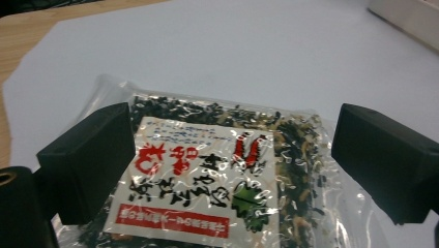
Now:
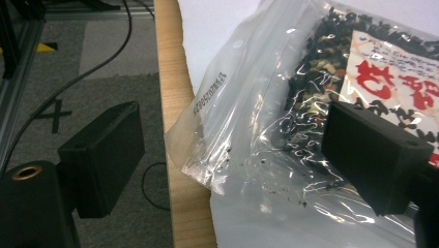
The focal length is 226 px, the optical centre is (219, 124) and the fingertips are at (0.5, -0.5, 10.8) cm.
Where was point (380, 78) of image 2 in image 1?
[154, 156]
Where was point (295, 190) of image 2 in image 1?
out of view
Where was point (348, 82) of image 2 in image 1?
[127, 168]
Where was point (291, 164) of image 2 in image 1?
out of view
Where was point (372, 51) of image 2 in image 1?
[154, 132]
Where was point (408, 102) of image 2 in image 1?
[170, 172]
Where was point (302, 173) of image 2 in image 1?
out of view
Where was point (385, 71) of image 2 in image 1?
[160, 148]
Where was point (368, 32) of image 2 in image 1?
[154, 115]
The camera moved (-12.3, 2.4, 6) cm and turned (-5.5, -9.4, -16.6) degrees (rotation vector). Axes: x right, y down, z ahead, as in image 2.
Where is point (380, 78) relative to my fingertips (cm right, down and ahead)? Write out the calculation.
Match in image 1: (154, 156)
Lens distortion: small
Corrected for the turn = (154, 156) rotated by (5.5, 9.4, 16.6) degrees = (189, 120)
Shift in x = 189 - 380 = -191 px
Pixels from centre = 189 - 219 = -30 px
Depth = (focal length * move right - pixels from centre * move ahead) / shift = (226 * (-12.3) - (-30) * 6) / (-191) = (-2779.8 - (-180)) / (-191) = -2599.8 / (-191) = 13.6 cm
Right of the camera = (x - centre x) * depth / focal length = (380 - 219) * 13.6 / 226 = 9.7 cm
Down from the camera = (y - centre y) * depth / focal length = (78 - 124) * 13.6 / 226 = -2.8 cm
From the fingertips = (right, down, depth) - fingertips = (9.7, -2.8, 13.6) - (0.5, -0.5, 10.8) = (9.2, -2.3, 2.8) cm
Between the fingers? no
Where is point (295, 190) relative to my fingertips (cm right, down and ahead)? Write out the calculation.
Match in image 1: out of view, so can't triangulate
Depth by eye ≈ 11.5 cm
Right of the camera = (x - centre x) * depth / focal length = (295 - 219) * 11.5 / 226 = 3.9 cm
Down from the camera = (y - centre y) * depth / focal length = (190 - 124) * 11.5 / 226 = 3.4 cm
From the fingertips = (right, down, depth) - fingertips = (3.9, 3.4, 11.5) - (0.5, -0.5, 10.8) = (3.4, 3.9, 0.7) cm
Between the fingers? no
